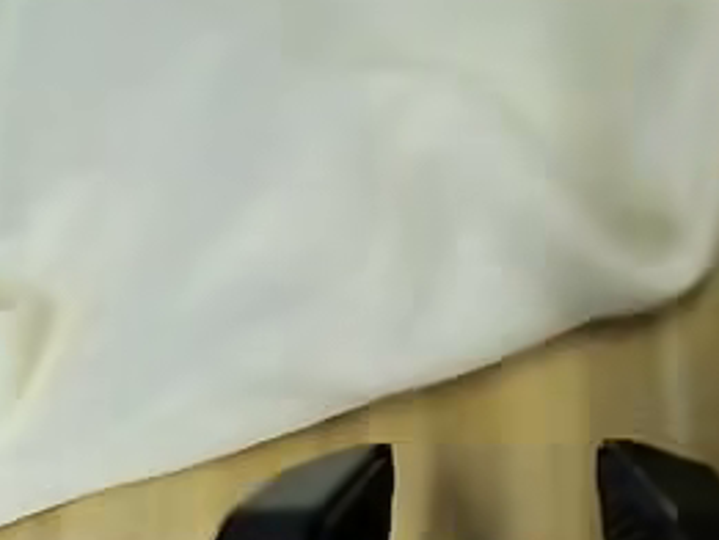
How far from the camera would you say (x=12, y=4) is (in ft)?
1.045

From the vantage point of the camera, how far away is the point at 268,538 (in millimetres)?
71

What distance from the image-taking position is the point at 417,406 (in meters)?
0.139

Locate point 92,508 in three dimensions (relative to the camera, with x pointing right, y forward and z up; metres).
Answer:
(-0.061, 0.197, -0.055)

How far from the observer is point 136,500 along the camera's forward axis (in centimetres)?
18.7

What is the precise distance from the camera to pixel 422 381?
13.5 cm

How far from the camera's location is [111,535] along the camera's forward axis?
0.621ft

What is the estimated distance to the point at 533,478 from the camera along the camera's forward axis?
12.0 cm

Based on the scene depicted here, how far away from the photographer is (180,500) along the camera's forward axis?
0.177 m

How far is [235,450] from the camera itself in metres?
0.165
